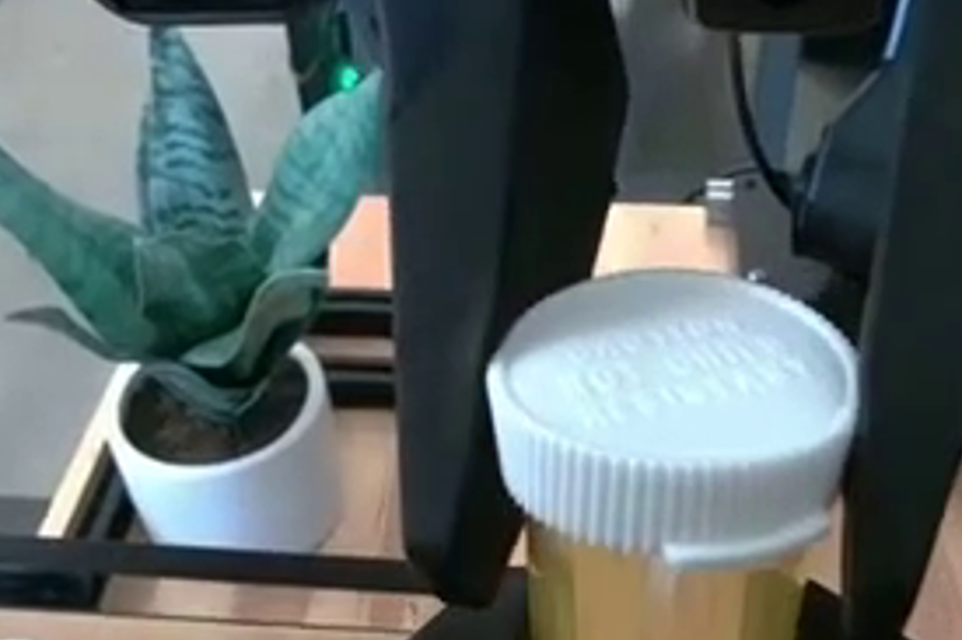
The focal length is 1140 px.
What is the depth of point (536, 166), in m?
0.101
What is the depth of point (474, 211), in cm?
9.4
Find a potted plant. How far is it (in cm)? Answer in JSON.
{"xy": [190, 285], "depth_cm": 41.8}
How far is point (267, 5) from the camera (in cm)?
14.9
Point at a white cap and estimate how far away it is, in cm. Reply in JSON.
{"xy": [673, 379], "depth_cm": 8.6}
